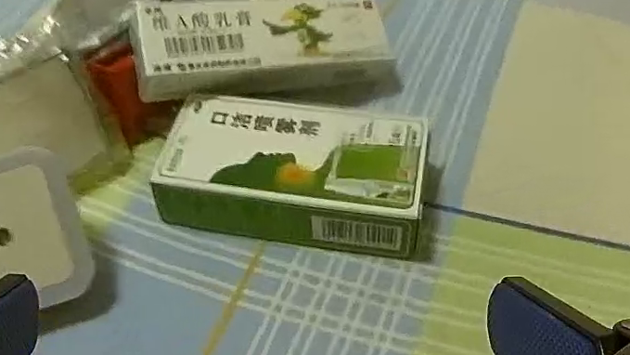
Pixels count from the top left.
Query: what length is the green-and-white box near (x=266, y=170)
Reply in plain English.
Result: The estimated length of the green-and-white box near (x=266, y=170) is 11.1cm.
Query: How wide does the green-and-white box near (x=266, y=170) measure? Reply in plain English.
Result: In reality, the green-and-white box near (x=266, y=170) is 6.1cm wide.
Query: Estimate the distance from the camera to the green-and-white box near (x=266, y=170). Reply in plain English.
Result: The range from the camera to the green-and-white box near (x=266, y=170) is 28.7cm.
